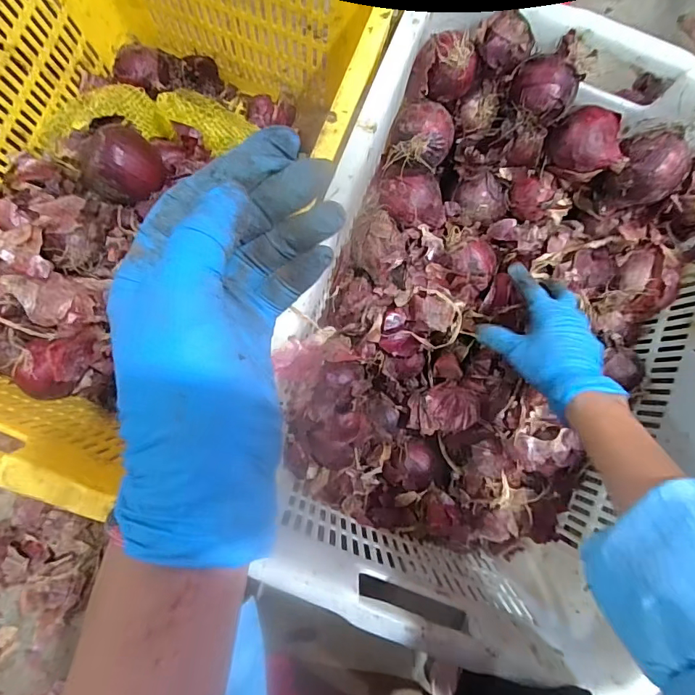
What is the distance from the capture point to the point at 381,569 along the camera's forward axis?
0.46m

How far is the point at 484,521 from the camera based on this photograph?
613 millimetres

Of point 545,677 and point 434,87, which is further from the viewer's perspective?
point 434,87

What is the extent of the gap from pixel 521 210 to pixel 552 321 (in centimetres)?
18.1

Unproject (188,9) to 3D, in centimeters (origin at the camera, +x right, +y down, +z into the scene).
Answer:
(-21.4, -45.4, 60.9)

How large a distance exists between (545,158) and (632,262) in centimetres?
16.4

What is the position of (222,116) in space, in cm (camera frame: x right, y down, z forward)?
(-16.8, -31.1, 61.0)

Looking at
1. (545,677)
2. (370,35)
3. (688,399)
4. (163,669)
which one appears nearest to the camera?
(163,669)

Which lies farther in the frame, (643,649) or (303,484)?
(303,484)

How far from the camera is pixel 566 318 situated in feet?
1.45

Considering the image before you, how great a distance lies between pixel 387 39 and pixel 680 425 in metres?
0.49

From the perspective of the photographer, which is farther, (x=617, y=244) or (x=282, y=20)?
(x=282, y=20)

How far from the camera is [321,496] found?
587 mm

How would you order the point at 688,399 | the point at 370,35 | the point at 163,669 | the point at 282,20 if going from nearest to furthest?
the point at 163,669 < the point at 370,35 < the point at 688,399 < the point at 282,20

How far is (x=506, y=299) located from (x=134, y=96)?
0.56 m

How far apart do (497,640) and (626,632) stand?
17.1cm

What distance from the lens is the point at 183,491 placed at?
15.2cm

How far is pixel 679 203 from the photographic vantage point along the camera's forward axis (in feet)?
1.58

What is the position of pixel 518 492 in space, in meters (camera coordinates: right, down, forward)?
(0.222, 0.189, 0.589)

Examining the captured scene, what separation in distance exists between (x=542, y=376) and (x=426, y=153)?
0.26 meters

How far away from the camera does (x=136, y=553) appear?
14.7cm

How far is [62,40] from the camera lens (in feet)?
1.89

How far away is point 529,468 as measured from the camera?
558 millimetres
